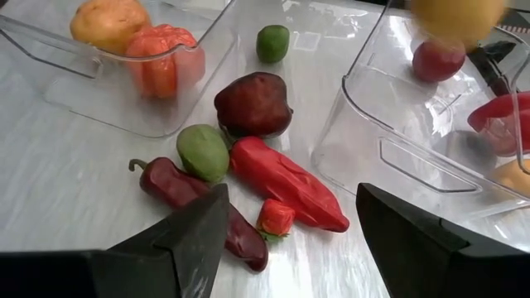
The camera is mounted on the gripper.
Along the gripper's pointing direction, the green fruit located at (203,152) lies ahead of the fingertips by 12 cm.
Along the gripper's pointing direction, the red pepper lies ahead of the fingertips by 12 cm.
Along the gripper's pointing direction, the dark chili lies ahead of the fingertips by 9 cm.
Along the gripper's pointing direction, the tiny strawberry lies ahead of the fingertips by 9 cm.
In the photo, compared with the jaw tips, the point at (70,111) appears higher.
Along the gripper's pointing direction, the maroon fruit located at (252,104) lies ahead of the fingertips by 15 cm.
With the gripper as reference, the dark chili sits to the left.
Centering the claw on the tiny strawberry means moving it 0 cm left and 7 cm down.
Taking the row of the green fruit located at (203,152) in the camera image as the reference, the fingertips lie below it.
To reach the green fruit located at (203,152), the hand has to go left.
